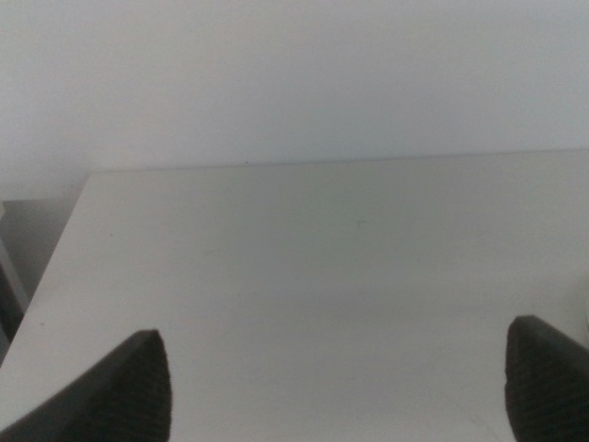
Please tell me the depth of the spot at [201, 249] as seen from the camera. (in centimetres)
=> ~53.0 centimetres
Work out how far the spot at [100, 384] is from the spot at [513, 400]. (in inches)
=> ~3.1 inches
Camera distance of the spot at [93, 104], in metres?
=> ~0.609 metres
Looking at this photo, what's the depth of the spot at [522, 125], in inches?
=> ~24.3 inches
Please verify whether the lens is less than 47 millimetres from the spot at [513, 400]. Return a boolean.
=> false
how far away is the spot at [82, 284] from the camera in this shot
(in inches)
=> ~19.7 inches
